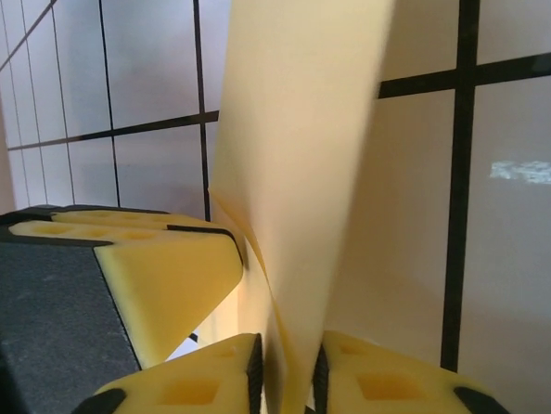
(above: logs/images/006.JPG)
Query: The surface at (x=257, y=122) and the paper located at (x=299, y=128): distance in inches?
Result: 0.8 inches
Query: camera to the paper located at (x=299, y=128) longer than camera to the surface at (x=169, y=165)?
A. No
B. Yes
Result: A
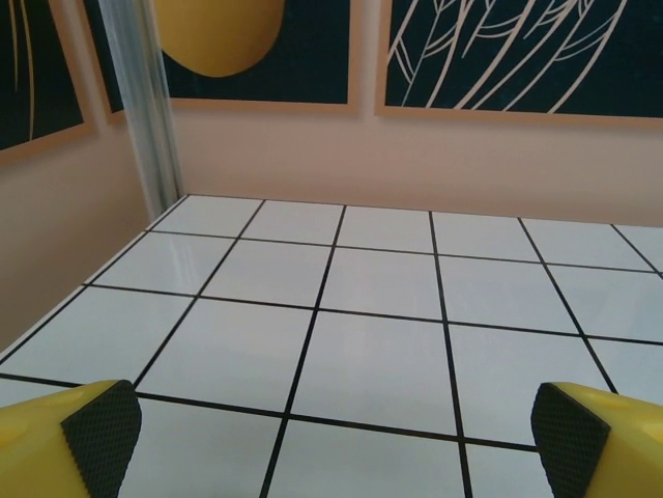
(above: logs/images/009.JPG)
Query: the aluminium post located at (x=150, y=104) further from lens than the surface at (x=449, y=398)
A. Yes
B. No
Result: A
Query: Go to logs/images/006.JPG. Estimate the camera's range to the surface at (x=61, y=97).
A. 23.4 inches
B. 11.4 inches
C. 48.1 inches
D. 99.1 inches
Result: B
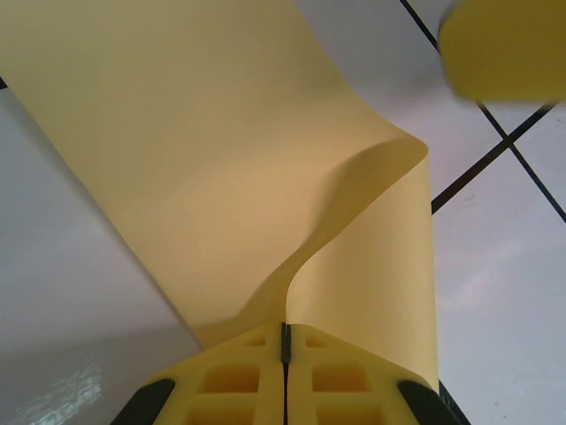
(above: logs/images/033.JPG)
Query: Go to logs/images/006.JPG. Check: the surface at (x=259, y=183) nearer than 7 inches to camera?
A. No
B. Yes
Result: B
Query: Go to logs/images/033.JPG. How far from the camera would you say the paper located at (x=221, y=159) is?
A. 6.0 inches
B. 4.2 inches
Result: B
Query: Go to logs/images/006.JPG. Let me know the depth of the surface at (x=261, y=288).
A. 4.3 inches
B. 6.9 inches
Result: A
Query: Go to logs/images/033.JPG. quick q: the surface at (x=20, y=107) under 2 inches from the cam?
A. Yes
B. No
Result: B
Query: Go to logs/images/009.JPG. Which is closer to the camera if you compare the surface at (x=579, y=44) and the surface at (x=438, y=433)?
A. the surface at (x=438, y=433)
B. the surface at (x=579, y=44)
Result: A
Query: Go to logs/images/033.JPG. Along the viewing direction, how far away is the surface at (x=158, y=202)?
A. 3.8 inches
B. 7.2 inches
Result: A
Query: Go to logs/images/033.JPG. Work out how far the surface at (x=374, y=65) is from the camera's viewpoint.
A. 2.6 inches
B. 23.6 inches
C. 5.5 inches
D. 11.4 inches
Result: C
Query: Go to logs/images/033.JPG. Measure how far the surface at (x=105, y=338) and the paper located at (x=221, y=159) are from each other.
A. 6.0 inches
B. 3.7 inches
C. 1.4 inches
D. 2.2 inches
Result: D
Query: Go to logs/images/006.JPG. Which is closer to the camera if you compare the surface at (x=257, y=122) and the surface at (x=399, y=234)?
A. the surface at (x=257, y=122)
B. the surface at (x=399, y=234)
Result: B
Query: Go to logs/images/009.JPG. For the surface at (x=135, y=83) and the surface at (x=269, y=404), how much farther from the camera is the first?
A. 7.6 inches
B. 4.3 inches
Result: A
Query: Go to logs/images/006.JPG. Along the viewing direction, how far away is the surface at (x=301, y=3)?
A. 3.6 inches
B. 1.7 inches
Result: A
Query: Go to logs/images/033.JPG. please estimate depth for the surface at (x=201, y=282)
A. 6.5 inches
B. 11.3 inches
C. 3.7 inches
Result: C
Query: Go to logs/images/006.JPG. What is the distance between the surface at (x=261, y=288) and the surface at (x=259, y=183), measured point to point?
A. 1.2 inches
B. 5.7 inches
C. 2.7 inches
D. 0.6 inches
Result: A
